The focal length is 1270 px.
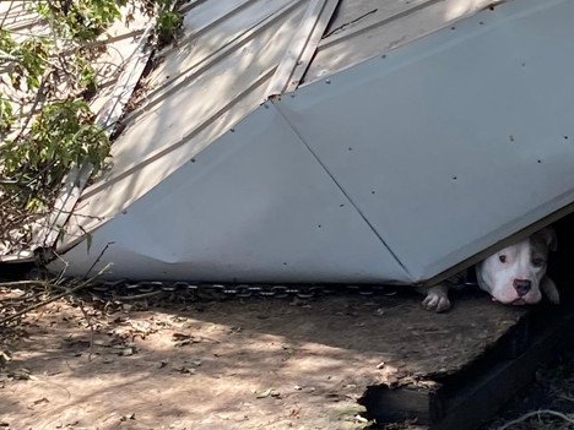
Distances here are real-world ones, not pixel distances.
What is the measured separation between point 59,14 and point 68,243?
1.16 m

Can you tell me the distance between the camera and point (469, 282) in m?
5.77

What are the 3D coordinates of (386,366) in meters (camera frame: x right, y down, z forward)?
(0.38, 0.58, 4.87)

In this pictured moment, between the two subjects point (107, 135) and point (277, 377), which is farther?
point (107, 135)

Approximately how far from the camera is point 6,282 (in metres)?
5.96

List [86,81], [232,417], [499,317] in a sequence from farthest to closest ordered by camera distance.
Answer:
[86,81], [499,317], [232,417]

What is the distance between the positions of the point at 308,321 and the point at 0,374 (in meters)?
1.33

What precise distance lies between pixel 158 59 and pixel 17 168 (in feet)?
4.09

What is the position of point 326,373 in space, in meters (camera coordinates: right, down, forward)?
(0.15, 0.60, 4.83)

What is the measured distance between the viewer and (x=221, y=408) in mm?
4513

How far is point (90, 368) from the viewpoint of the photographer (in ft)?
16.7

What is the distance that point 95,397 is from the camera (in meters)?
4.73

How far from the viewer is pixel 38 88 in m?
6.21

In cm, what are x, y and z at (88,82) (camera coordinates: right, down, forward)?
(-102, -68, 655)

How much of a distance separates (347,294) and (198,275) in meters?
0.70

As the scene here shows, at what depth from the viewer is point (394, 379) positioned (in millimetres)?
4759

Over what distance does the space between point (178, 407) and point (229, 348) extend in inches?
27.8

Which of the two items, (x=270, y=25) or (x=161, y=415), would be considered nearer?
(x=161, y=415)

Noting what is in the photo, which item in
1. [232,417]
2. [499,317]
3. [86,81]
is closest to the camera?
[232,417]

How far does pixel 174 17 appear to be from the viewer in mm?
6681

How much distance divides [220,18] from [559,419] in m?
2.77

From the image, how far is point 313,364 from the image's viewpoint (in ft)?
16.2
